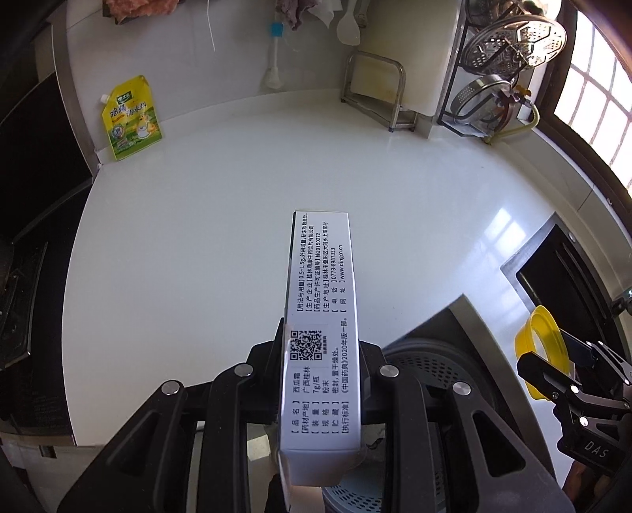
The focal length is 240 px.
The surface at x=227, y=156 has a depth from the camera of 36.9 cm.
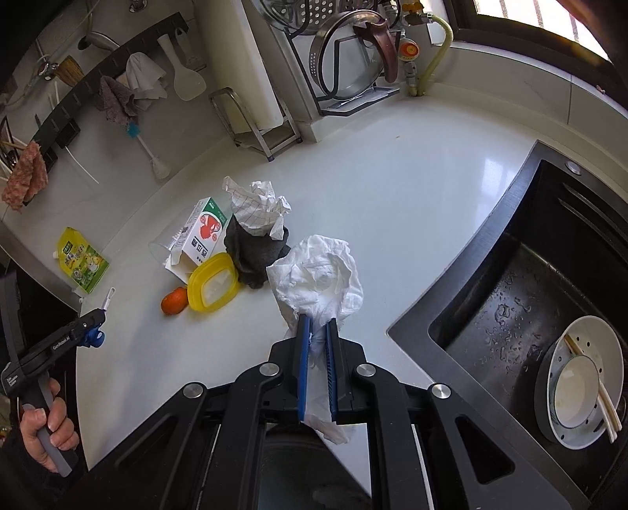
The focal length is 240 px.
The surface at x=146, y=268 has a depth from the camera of 37.7 cm.
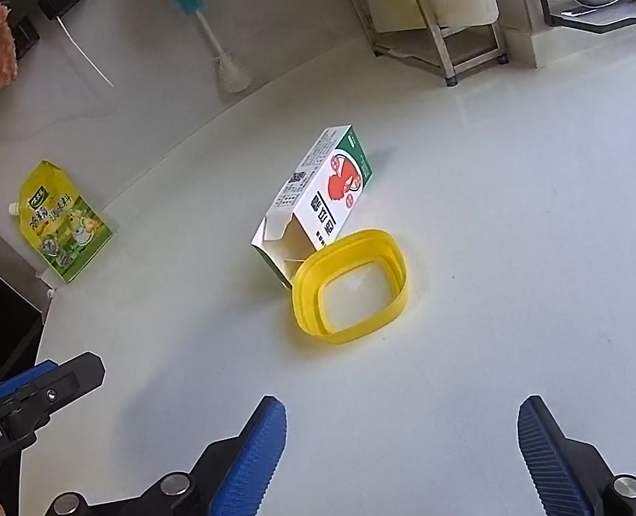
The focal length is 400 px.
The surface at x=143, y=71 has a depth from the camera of 49.7 cm.
